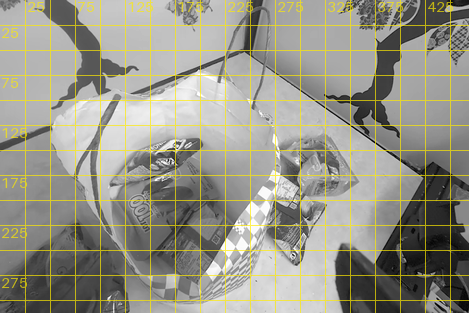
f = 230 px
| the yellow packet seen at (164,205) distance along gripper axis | 11in. |
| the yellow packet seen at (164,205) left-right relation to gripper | Left. |
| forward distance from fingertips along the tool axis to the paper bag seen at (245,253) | 4in. |
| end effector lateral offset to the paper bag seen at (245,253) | 1in right. |
